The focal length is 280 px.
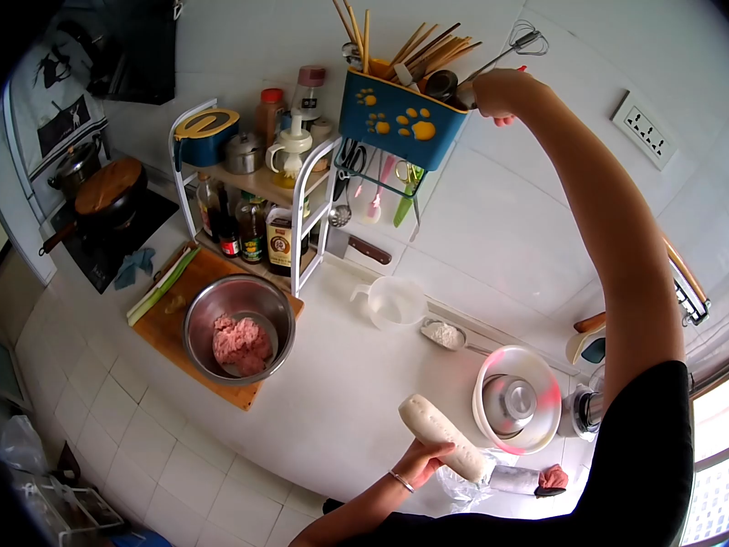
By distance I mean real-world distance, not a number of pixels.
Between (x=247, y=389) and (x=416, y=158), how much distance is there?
1.898 ft

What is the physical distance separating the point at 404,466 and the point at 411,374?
325 mm

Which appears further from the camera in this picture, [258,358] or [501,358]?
[501,358]

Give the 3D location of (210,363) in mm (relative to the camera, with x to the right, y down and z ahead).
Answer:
(-357, 200, 549)

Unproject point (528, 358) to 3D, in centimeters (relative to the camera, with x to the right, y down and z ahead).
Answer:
(48.3, 25.4, 70.1)

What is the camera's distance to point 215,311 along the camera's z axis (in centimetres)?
61.0

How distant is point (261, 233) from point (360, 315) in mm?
333

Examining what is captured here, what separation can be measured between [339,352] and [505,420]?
0.479m

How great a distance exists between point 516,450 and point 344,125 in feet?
2.577

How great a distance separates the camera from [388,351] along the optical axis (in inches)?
27.75

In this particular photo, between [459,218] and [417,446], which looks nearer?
[417,446]

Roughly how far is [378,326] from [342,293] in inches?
5.41

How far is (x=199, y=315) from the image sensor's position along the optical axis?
21.45 inches

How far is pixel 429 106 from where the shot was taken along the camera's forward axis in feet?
1.125

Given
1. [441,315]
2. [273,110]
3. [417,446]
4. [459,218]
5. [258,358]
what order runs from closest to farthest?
[417,446]
[273,110]
[258,358]
[459,218]
[441,315]

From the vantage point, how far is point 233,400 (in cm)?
53.1

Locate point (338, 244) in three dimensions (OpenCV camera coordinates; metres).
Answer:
(-0.072, -0.080, 0.771)

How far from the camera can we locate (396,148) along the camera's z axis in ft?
1.382

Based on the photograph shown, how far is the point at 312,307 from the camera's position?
0.732 meters

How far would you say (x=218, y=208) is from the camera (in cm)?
66.7

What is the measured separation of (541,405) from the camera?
0.639 m

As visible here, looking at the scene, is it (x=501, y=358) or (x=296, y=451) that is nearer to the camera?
(x=296, y=451)

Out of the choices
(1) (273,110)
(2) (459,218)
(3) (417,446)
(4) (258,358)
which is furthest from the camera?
(2) (459,218)
